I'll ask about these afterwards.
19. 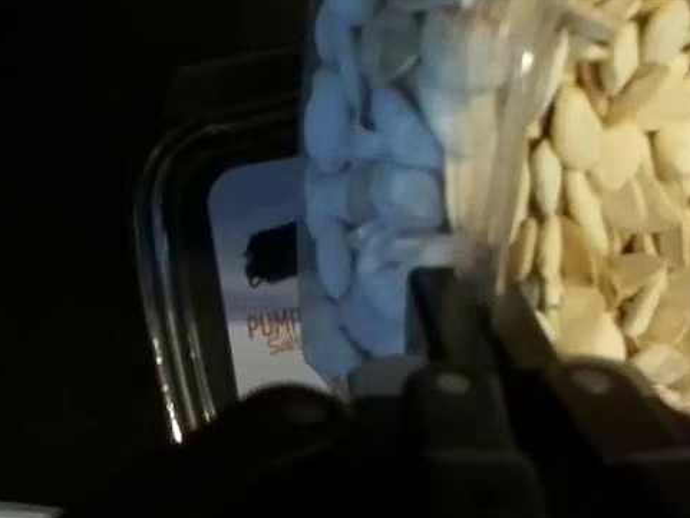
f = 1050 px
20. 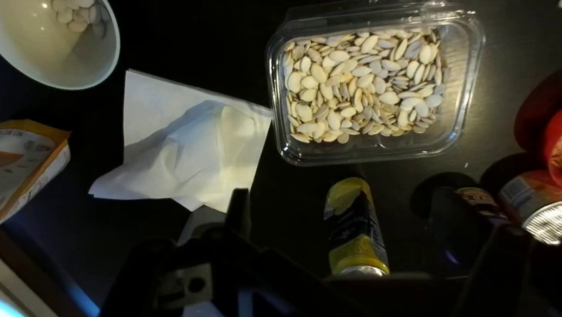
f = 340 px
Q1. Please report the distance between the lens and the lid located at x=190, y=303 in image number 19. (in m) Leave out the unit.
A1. 0.277

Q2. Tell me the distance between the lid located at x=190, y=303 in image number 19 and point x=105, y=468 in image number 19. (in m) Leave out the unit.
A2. 0.051

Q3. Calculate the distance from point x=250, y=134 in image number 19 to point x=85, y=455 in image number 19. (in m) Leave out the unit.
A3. 0.096

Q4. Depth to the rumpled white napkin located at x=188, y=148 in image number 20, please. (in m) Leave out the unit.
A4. 0.392

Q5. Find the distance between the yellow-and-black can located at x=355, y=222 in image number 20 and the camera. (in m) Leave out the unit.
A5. 0.371

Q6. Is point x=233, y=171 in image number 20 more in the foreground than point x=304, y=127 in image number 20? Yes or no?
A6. No.

